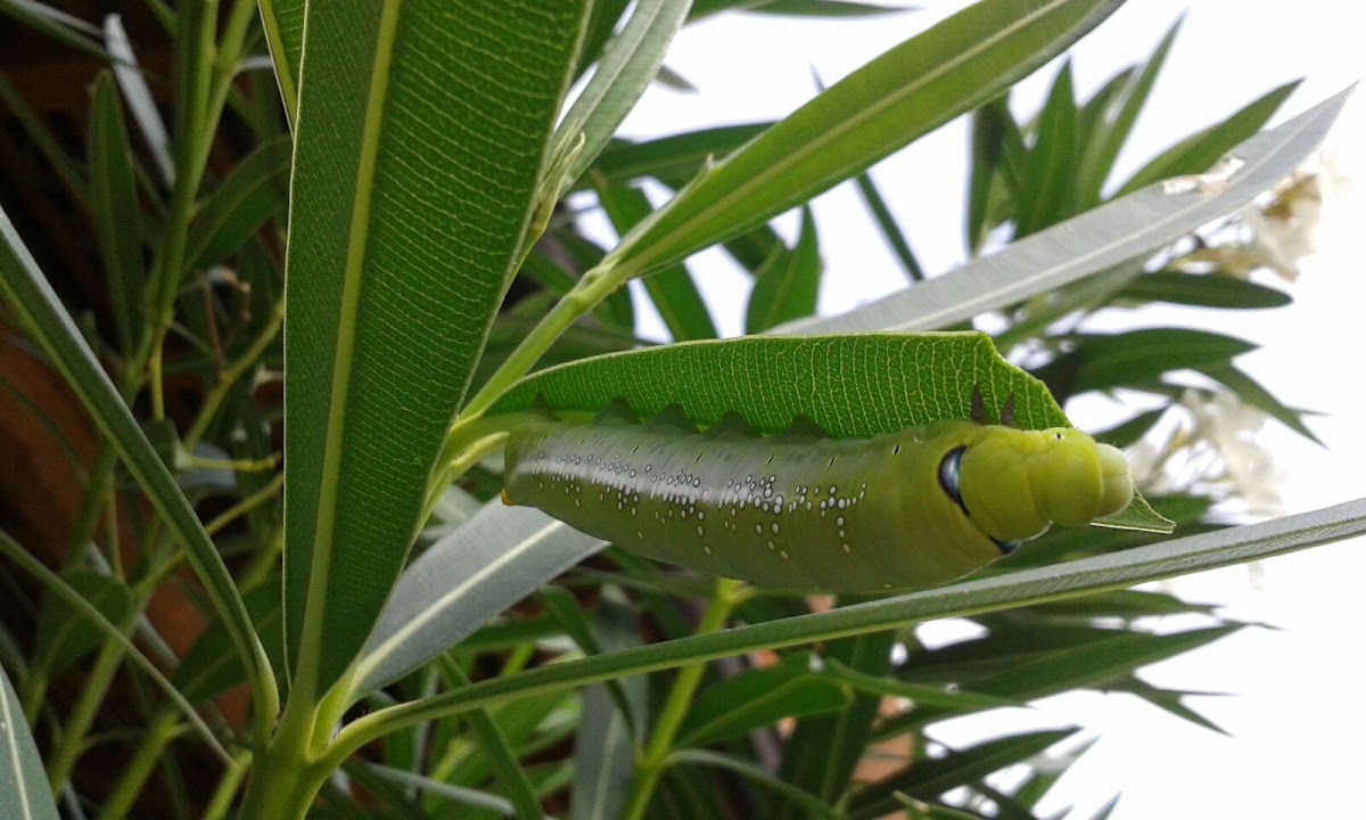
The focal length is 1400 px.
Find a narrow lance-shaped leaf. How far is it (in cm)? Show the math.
Position in the image: (1091, 239)
Edge pixels: (774, 329), (1344, 100)
Size in pixels = sqrt((1344 - 774)**2 + (329 - 100)**2) = 614 px
Real size ~ 8.0 cm
Distance = focal length * real size / size in pixels = 1400 * 8.0 / 614 = 18.2 cm
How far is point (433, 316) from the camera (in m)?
0.120
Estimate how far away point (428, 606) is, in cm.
17.0
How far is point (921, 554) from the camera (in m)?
0.127
